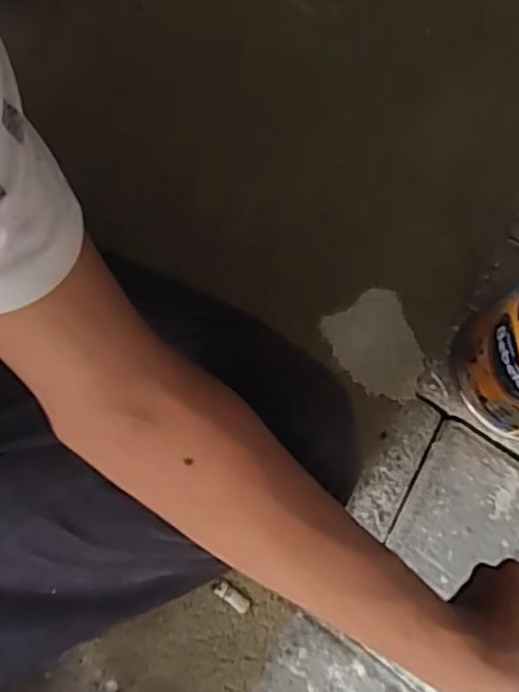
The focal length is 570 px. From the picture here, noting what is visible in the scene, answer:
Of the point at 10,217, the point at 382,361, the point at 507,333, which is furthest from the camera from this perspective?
the point at 382,361

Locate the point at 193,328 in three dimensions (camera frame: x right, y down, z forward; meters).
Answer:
(-0.049, -0.018, 0.418)

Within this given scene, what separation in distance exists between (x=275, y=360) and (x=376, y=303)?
0.810 feet

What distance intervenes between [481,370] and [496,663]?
0.225 metres

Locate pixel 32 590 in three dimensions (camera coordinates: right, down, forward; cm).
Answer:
(-16.5, 16.3, 45.4)

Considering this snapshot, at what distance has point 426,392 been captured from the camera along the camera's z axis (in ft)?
2.035

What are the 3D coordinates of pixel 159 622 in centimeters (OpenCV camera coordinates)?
(-8.8, 21.6, 55.0)

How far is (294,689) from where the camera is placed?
21.86 inches

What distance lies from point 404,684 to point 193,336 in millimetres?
346

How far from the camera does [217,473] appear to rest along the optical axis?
0.338 metres

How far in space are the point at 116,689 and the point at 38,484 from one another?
20.5 cm

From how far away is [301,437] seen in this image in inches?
15.93

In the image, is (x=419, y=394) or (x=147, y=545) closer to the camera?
(x=147, y=545)

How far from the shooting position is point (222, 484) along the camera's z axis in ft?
1.119

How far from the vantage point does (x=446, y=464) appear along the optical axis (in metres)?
0.608

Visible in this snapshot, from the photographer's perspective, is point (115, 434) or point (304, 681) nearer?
point (115, 434)

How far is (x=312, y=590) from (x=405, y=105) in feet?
1.834

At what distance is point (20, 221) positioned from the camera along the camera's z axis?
20.5cm

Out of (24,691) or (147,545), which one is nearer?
(147,545)

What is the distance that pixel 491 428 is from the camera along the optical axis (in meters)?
0.621

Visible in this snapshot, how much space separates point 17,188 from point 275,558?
25.7 cm

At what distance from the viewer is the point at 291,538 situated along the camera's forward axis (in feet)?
1.185

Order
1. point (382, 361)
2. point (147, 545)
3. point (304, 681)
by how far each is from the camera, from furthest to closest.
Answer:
point (382, 361) > point (304, 681) > point (147, 545)
